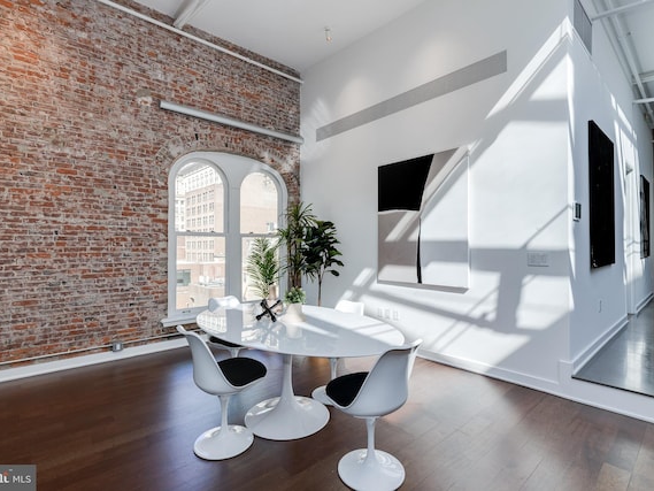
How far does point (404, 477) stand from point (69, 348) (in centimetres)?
390

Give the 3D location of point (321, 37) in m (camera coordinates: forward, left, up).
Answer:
(5.26, 0.09, 3.11)

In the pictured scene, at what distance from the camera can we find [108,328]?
14.0 ft

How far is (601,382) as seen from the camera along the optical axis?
301cm

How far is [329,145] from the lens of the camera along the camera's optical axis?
5715 mm

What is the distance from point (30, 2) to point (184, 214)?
274cm

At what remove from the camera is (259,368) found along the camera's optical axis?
8.52ft

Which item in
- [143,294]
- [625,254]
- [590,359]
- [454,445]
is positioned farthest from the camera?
[625,254]

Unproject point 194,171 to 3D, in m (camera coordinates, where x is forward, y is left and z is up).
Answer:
(5.11, 1.93, 1.07)

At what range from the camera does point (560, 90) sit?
10.9ft

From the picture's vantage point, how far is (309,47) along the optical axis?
5.54 meters

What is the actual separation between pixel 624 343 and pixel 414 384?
2.73m

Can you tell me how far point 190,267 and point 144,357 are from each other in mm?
1298

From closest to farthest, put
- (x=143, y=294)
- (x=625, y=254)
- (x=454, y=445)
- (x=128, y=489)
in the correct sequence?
(x=128, y=489) → (x=454, y=445) → (x=143, y=294) → (x=625, y=254)

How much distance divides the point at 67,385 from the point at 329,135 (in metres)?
4.69

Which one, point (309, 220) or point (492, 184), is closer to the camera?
point (492, 184)

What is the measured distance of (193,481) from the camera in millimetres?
2048

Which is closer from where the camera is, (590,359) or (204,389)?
(204,389)

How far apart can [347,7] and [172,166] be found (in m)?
3.10

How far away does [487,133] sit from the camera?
3.77 metres

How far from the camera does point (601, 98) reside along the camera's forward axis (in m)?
4.30

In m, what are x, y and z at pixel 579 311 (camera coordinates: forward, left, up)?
(3.46, -2.47, -0.64)

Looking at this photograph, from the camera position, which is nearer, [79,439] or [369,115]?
[79,439]
